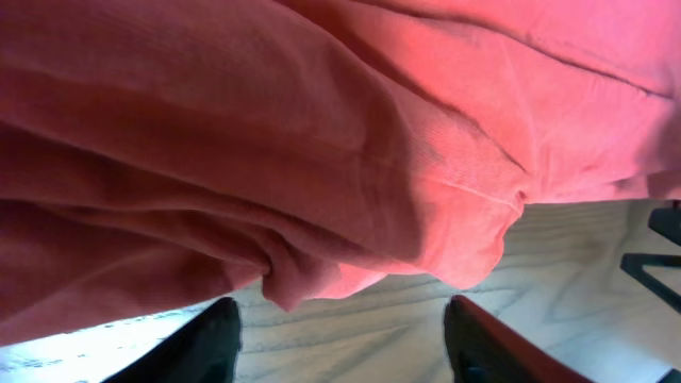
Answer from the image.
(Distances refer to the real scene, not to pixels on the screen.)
1. What's the spatial distance between the spot at (443,285) and the spot at (408,366)? No need to be exact.
48 mm.
2. What's the spatial distance between the spot at (563,212) and the spot at (611,234)? No need to be exact.
107 mm.
3. What's the spatial distance between the spot at (318,301) and the spot at (661,347)? No need to be exact.
665 mm.
4. the depth at the spot at (563,212)? No need to be exact.
244 mm.
5. distance camera the spot at (249,332)
No need to be exact.
128 mm.
6. The spot at (661,347): less than 300 mm from camera?
No.
